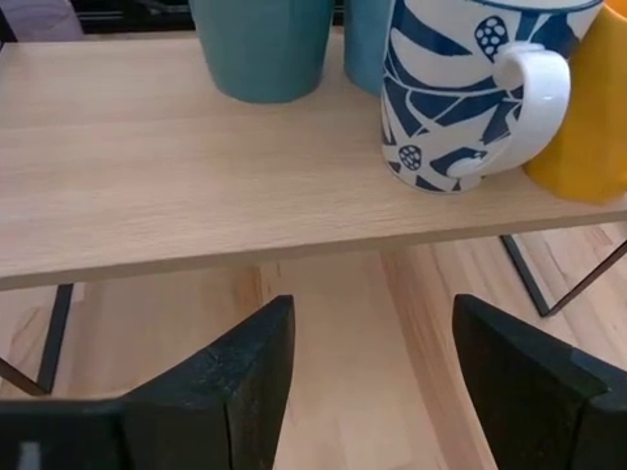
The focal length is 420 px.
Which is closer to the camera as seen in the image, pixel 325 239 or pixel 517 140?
pixel 517 140

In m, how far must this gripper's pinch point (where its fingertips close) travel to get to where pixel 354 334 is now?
0.242

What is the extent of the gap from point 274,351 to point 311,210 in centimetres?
15.1

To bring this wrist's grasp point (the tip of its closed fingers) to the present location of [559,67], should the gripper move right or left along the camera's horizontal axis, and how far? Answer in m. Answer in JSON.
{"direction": "right", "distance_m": 0.069}

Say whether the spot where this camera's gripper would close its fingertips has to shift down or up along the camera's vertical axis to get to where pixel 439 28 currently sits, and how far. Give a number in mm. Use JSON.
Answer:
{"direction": "up", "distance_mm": 99}

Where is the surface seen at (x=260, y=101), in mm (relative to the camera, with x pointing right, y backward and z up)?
(-34, -280, 87)

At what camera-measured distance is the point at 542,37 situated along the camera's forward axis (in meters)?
0.153

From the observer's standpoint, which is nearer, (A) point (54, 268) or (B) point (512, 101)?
(B) point (512, 101)

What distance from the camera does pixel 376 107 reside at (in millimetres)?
285

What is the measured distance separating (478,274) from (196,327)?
9.86 inches

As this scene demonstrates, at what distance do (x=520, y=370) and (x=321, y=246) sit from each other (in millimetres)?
150

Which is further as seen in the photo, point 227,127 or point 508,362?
point 227,127

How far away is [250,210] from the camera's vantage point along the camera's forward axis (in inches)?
8.93

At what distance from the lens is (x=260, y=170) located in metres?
0.245

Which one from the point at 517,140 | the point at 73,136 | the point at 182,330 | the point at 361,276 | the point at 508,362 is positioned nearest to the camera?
the point at 508,362

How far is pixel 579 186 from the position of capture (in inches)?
8.98

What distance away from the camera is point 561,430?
62mm

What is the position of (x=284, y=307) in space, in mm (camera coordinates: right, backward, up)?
(-7, -97, -16)

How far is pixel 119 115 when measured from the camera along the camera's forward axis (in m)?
0.267

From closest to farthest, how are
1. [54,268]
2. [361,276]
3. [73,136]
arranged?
[54,268] → [73,136] → [361,276]

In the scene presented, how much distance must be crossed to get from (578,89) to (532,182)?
6.5 cm

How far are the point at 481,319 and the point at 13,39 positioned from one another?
0.364m

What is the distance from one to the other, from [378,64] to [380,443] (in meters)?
0.258

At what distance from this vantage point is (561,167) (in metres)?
0.226

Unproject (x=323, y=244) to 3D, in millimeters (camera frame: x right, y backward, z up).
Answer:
(5, -218, -5)

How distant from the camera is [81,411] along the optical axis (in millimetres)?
36

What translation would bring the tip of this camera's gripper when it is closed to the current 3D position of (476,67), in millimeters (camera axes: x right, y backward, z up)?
(47, -56, 86)
